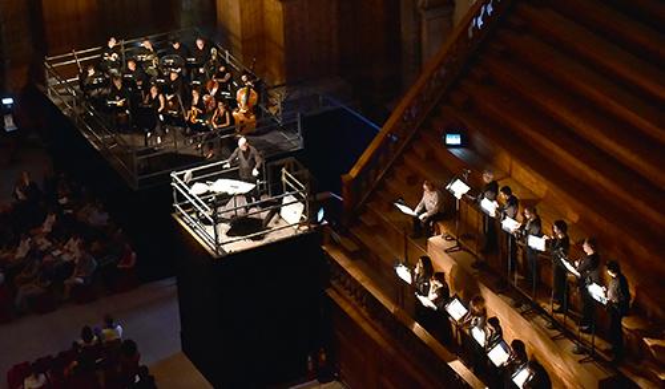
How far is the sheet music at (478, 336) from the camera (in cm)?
2243.0
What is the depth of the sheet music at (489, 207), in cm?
2289.1
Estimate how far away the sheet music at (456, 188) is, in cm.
2329.7
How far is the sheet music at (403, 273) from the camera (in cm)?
2379.7
